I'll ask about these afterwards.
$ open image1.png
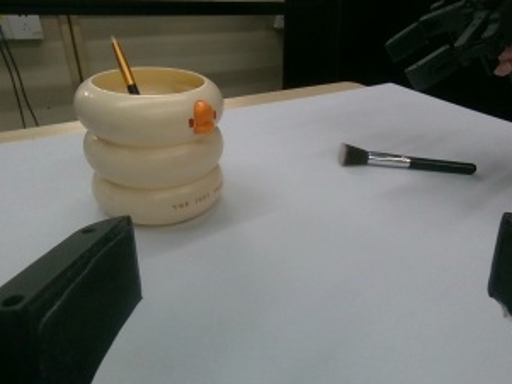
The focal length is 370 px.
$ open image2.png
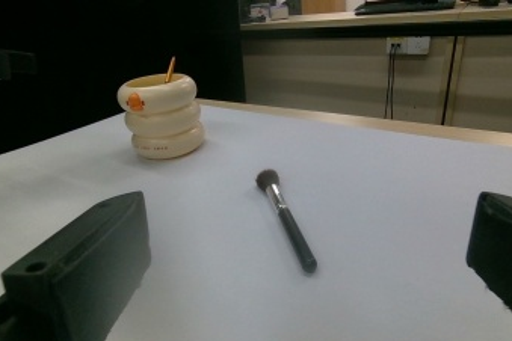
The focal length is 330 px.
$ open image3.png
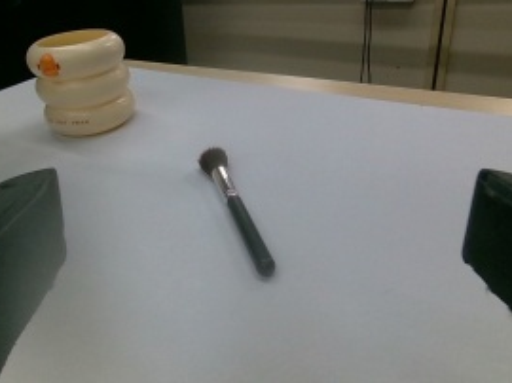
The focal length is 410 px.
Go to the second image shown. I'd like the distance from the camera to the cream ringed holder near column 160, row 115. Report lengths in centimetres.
Roughly 41.6 centimetres
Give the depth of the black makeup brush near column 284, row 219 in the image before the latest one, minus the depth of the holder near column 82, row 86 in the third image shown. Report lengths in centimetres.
-13.2 centimetres
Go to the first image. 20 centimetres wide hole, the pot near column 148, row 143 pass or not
Yes
